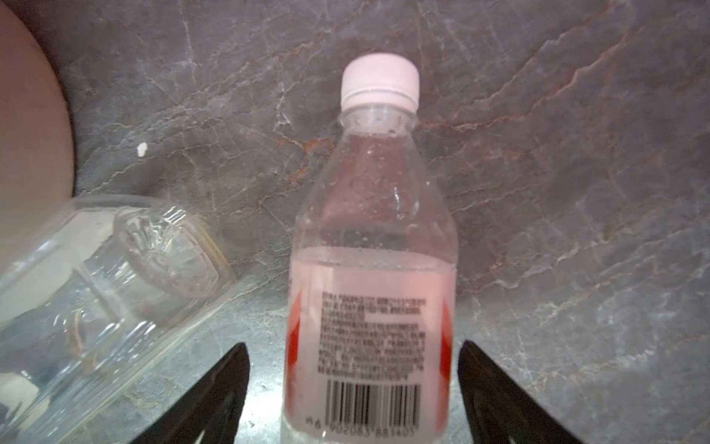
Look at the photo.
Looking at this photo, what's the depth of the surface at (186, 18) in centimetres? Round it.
Approximately 14 centimeters.
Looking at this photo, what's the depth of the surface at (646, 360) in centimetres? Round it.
Approximately 13 centimeters.
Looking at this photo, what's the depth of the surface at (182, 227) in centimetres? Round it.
Approximately 14 centimeters.
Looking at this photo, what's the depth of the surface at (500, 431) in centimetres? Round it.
Approximately 7 centimeters.
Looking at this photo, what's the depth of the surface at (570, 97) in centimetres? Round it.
Approximately 13 centimeters.
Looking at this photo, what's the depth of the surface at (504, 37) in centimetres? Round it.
Approximately 14 centimeters.
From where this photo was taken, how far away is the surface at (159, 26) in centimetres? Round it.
Approximately 14 centimeters.
